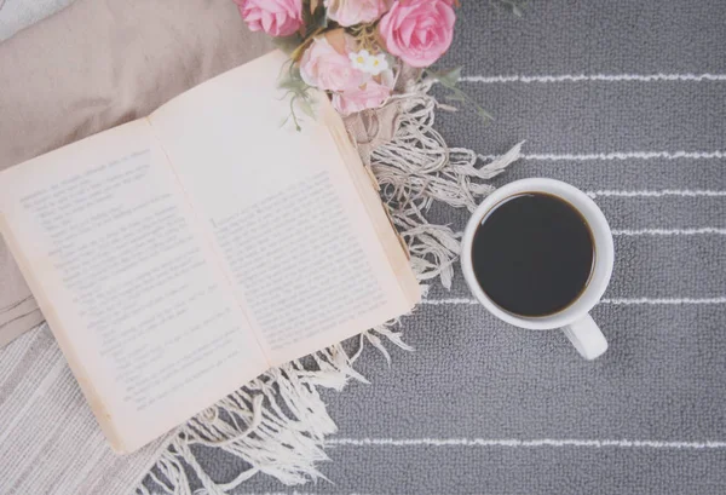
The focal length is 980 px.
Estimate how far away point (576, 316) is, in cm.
58.3
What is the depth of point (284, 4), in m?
0.522
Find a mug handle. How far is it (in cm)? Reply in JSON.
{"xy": [586, 337], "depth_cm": 58.7}
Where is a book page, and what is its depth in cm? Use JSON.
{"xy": [281, 212], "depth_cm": 60.2}
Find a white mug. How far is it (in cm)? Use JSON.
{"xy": [595, 281], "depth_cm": 59.3}
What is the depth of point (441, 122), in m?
0.653
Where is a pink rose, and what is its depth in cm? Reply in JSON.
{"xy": [330, 67], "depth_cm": 54.2}
